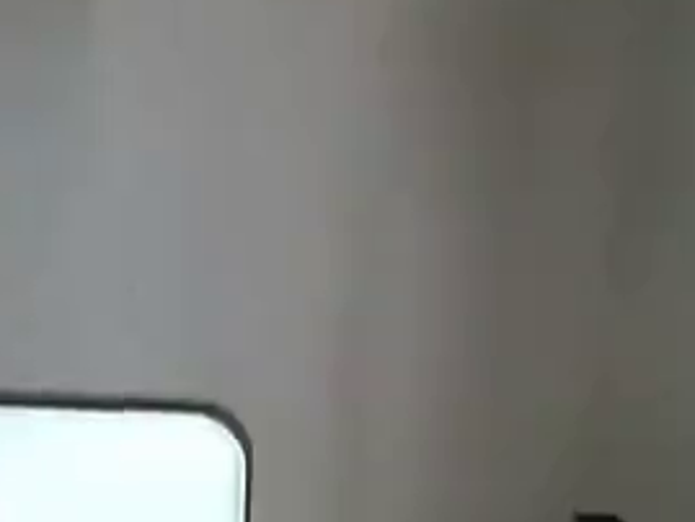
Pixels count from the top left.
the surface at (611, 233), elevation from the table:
0 cm
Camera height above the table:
58 cm
